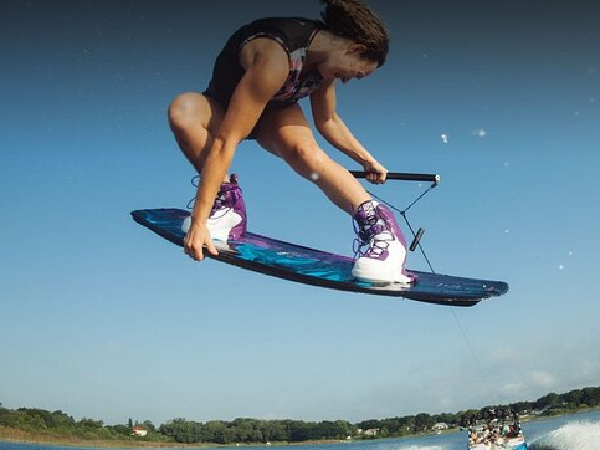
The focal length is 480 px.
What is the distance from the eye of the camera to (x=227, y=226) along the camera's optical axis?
12.1 feet

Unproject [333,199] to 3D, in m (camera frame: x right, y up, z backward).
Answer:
(0.23, 0.17, -3.26)

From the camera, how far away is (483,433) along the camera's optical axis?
1188 inches

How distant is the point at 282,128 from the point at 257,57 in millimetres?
749

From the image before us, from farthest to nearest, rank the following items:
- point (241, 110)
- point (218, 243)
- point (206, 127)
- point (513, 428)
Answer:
point (513, 428) > point (218, 243) > point (206, 127) > point (241, 110)

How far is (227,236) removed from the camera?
3700 millimetres

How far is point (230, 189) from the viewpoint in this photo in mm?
3705

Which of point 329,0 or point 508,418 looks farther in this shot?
point 508,418

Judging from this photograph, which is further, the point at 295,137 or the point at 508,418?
the point at 508,418

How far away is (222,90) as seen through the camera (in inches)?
111

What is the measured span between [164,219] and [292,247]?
1086mm

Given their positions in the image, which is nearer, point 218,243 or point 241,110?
point 241,110

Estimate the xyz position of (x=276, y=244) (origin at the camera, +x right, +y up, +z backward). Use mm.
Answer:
(-198, -163, -4176)

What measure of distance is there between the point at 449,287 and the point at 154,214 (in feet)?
7.94

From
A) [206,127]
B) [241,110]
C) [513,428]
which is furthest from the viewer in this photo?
[513,428]

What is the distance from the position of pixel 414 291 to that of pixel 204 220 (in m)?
1.38

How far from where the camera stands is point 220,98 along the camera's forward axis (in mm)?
2899

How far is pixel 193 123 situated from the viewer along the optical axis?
280cm

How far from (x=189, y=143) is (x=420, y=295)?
5.48 feet

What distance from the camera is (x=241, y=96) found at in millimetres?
2276

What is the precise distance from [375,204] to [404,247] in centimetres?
36

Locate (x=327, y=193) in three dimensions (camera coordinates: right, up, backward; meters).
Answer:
(0.19, 0.21, -3.22)

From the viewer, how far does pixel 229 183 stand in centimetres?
372
